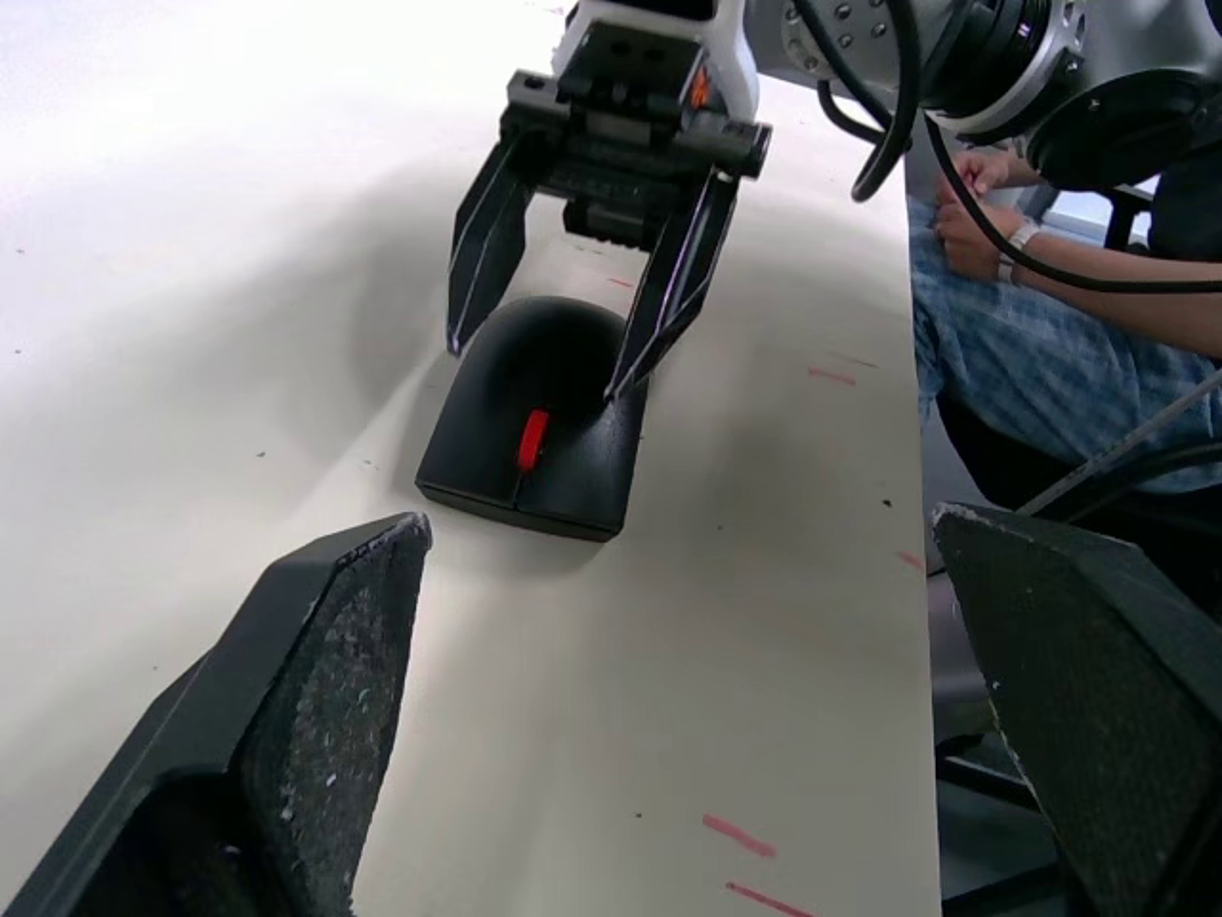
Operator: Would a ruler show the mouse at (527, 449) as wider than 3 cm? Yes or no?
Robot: yes
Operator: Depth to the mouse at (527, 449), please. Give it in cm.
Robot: The depth is 20.0 cm.
